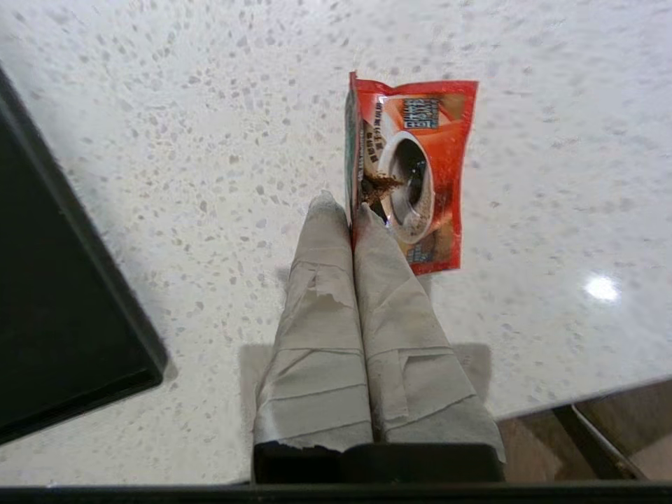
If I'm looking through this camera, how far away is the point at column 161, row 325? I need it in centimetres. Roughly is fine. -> The distance between the lens and the point at column 161, row 325 is 21 cm.
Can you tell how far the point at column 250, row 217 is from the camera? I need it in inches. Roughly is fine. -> Seen from the camera, the point at column 250, row 217 lies at a depth of 8 in.
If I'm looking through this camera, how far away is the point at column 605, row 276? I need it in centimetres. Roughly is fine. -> Seen from the camera, the point at column 605, row 276 lies at a depth of 19 cm.
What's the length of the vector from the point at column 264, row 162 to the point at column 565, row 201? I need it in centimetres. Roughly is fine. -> Measured point to point, the point at column 264, row 162 and the point at column 565, row 201 are 12 cm apart.
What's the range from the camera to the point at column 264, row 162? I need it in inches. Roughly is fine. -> The distance from the camera to the point at column 264, row 162 is 7 in.
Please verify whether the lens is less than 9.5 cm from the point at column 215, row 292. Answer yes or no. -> no
